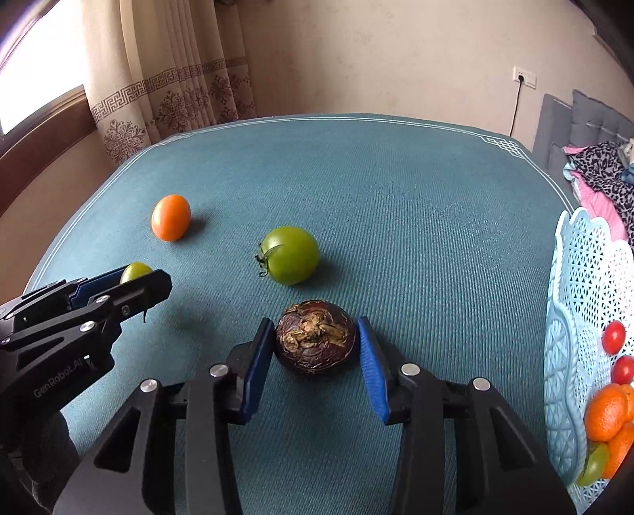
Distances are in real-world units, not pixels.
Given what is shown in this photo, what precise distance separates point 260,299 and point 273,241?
0.126 feet

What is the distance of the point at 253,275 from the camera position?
0.159 m

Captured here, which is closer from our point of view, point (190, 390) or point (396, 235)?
point (190, 390)

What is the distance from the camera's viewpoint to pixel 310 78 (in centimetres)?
101.8

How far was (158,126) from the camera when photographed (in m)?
0.552

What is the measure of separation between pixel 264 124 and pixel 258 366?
0.402 m

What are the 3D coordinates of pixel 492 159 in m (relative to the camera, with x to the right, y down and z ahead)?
(0.244, -0.140, 0.247)

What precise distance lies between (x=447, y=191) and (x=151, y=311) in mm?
272

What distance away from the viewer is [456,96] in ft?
2.975

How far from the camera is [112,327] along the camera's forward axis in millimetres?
74

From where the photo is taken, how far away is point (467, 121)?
38.91 inches

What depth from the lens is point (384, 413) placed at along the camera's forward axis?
0.065 m

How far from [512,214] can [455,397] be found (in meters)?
0.202

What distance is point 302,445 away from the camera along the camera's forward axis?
91mm

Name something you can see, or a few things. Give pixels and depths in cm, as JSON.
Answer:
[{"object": "brown fruit", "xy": [316, 337], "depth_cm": 10.0}]

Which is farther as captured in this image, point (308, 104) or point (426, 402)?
point (308, 104)

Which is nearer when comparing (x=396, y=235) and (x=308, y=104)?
(x=396, y=235)

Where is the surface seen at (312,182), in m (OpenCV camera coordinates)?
(-0.002, -0.075, 0.225)
